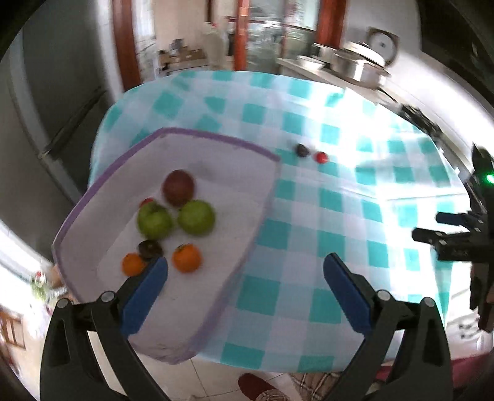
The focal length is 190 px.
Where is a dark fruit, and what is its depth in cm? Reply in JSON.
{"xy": [150, 248], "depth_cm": 26.8}
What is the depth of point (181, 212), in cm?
28.5
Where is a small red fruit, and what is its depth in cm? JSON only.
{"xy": [320, 156], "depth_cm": 44.2}
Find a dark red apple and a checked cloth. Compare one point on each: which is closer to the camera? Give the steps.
Dark red apple: pixel (178, 187), depth ≈ 30.9 cm
Checked cloth: pixel (340, 197), depth ≈ 38.7 cm
Compare the depths: 30.9 < 38.7
Closer to the camera: dark red apple
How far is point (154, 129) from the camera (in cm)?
33.9
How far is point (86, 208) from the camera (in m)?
0.22
